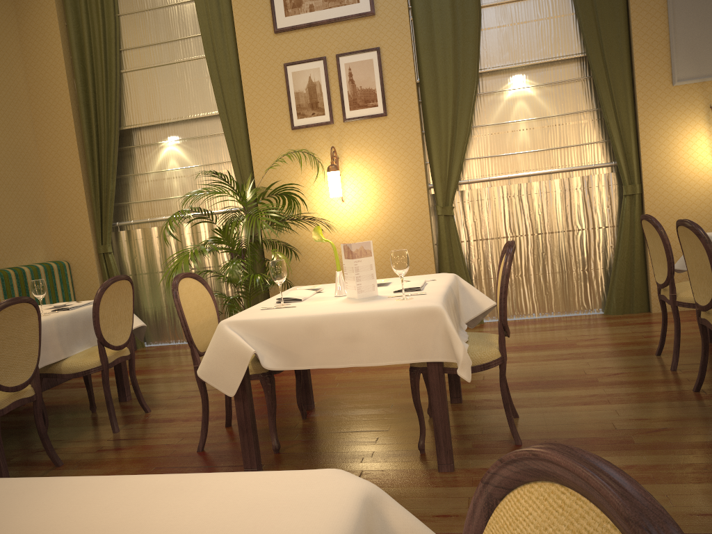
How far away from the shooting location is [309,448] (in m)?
3.18

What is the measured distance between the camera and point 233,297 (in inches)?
224

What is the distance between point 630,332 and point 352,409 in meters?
2.45

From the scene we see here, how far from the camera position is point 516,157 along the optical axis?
224 inches

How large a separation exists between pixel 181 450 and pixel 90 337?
3.94ft

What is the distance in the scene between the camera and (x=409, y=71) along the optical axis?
5577 mm

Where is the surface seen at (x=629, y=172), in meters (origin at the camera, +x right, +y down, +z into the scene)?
(2.36, -0.82, 5.33)

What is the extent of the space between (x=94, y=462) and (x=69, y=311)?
1.10m

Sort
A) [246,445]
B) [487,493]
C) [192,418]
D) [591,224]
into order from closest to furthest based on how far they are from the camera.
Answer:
[487,493]
[246,445]
[192,418]
[591,224]

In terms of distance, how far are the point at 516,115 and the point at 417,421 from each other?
3.38 m

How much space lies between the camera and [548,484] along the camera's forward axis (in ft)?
1.92

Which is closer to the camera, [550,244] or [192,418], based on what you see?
[192,418]

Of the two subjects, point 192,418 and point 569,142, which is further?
point 569,142

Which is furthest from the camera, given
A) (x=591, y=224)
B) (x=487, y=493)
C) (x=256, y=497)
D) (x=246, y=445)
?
(x=591, y=224)

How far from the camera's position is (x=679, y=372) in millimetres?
3701

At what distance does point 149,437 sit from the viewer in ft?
11.9

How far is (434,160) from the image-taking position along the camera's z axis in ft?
18.5

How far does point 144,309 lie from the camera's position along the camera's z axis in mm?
6606

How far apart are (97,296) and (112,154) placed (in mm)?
3068

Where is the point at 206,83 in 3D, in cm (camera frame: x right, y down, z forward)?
(-149, -183, 612)

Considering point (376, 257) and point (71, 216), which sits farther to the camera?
point (71, 216)

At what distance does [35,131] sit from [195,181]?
178 centimetres

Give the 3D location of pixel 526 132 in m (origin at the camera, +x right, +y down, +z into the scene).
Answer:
(1.56, -1.23, 5.65)
